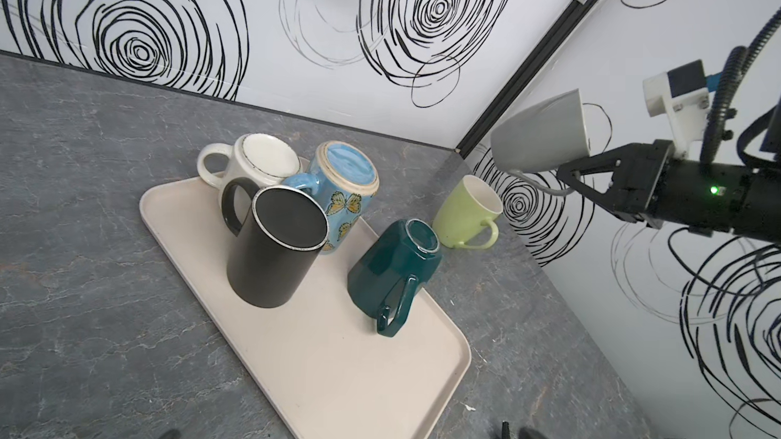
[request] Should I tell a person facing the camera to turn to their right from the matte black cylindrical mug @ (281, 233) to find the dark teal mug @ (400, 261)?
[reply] no
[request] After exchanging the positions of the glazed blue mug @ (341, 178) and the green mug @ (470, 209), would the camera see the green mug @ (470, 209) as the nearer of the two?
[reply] yes
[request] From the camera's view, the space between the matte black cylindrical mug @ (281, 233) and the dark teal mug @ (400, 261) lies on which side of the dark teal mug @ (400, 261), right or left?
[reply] left
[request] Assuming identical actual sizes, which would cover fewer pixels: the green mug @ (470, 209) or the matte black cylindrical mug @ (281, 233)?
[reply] the green mug
